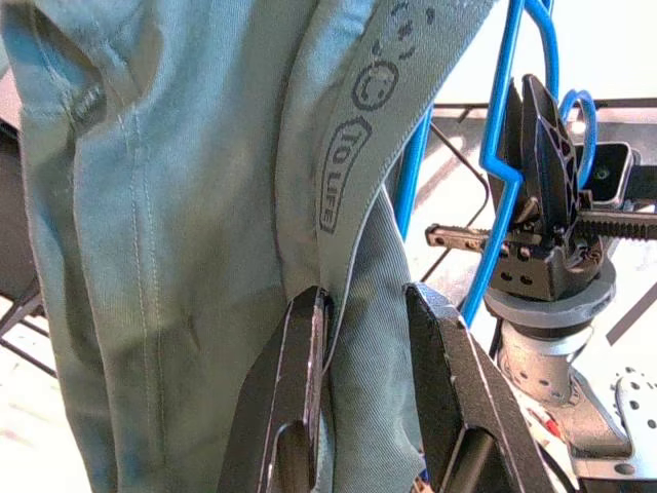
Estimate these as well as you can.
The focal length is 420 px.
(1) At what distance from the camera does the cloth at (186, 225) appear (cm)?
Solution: 11.2 cm.
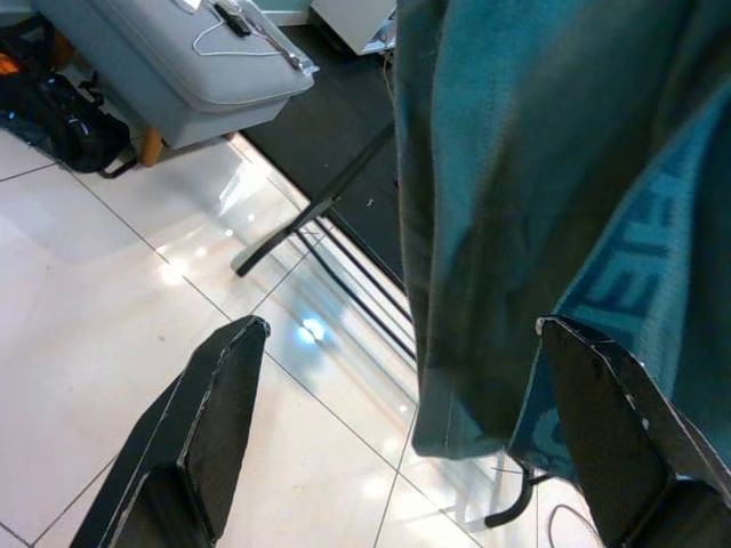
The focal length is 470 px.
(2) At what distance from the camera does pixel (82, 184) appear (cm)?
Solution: 98.5 cm.
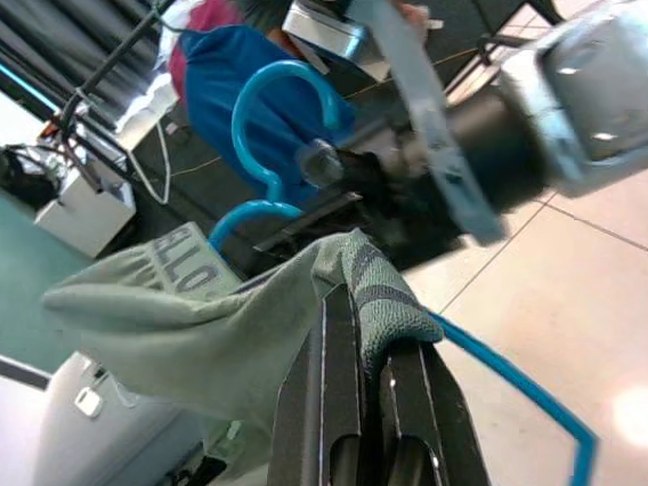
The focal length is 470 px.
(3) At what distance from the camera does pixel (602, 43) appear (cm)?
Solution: 16.6 cm.
